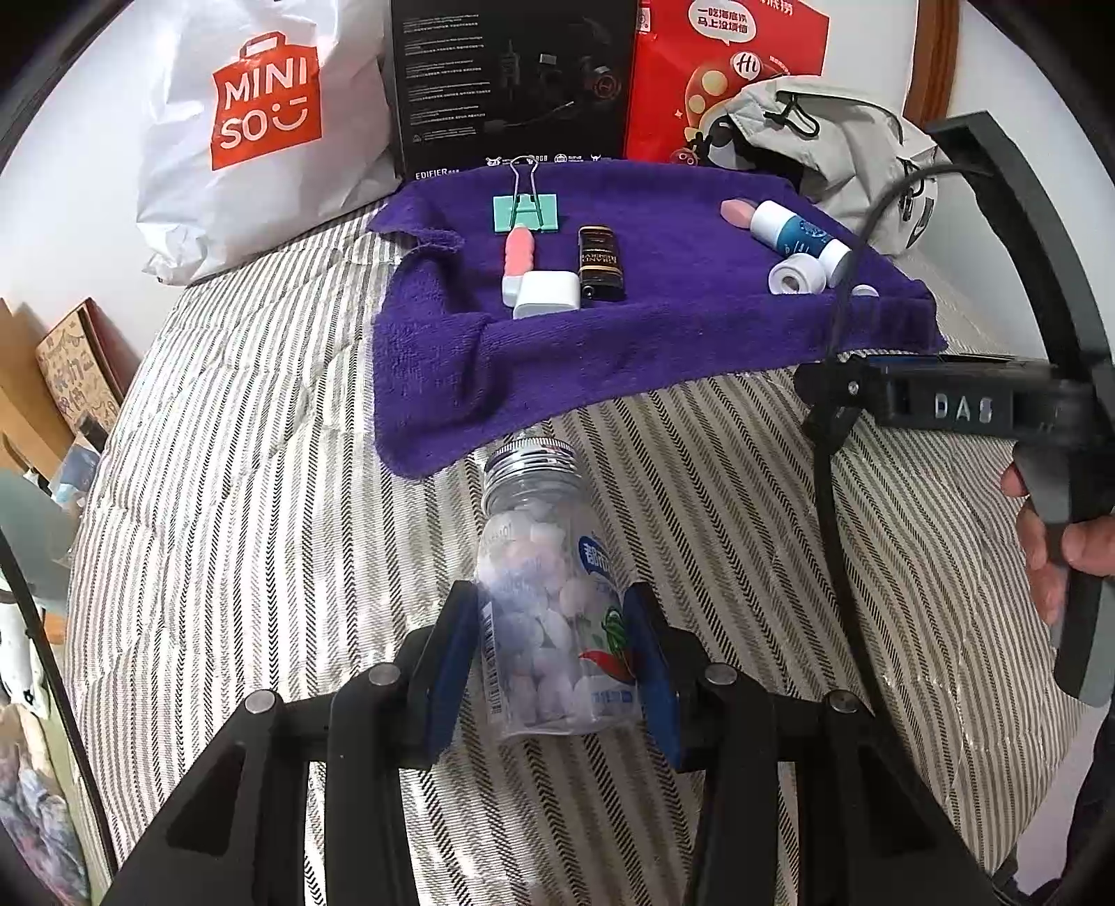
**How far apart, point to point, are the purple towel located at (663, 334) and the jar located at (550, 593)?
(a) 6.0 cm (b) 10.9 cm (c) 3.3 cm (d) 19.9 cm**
(b) 10.9 cm

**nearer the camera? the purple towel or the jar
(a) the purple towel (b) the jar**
(b) the jar

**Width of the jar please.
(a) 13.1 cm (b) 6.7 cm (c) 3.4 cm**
(c) 3.4 cm

